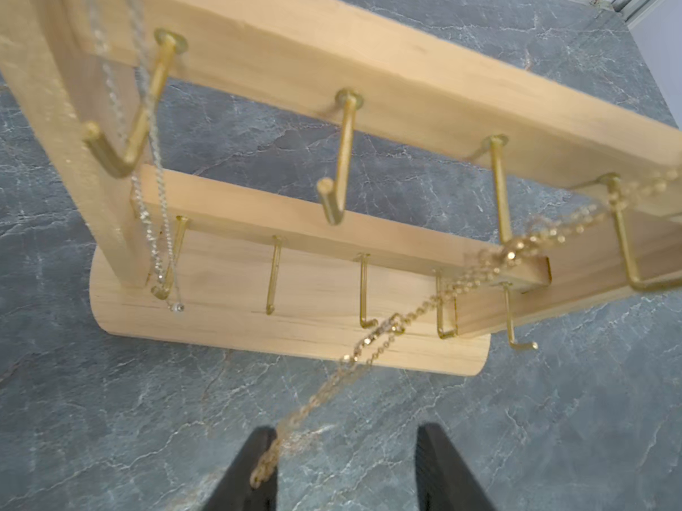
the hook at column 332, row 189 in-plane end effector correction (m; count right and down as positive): [+0.00, -0.06]
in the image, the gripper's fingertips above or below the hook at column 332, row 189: below
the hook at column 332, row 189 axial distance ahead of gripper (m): 0.01
